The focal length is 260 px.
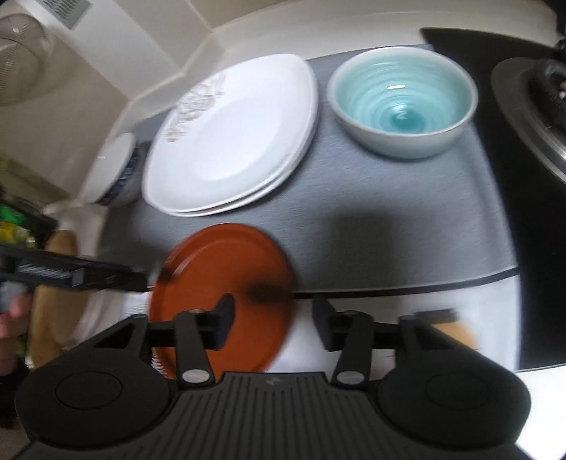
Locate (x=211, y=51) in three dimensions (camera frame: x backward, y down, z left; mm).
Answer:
(-396, -343, 117)

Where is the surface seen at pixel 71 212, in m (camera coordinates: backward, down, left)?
(-0.407, -0.045, 0.403)

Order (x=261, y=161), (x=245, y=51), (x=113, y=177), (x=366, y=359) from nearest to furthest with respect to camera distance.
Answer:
(x=366, y=359) < (x=261, y=161) < (x=113, y=177) < (x=245, y=51)

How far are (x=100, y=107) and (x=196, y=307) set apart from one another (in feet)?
1.344

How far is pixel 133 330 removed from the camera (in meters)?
0.075

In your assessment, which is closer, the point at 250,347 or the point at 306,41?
the point at 250,347

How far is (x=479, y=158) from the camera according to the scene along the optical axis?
0.153 m

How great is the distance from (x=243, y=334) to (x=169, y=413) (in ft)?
0.503

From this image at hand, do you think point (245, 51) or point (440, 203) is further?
point (245, 51)

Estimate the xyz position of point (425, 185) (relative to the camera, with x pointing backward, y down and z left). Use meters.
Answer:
(-0.169, -0.036, -0.111)

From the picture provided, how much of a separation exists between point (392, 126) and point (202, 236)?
197 millimetres

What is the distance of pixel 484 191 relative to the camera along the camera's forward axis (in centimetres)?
14.4

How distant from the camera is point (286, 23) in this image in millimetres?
349

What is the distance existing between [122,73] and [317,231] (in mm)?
443

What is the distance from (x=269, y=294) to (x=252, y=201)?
75 mm

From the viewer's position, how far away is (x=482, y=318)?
119 millimetres

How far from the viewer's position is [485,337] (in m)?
0.113

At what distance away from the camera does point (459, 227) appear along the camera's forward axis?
147 millimetres

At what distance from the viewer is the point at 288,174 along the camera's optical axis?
0.693 ft

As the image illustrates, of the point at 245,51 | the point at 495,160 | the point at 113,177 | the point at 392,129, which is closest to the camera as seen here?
the point at 495,160

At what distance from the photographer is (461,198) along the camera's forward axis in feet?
0.500

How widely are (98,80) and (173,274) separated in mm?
404
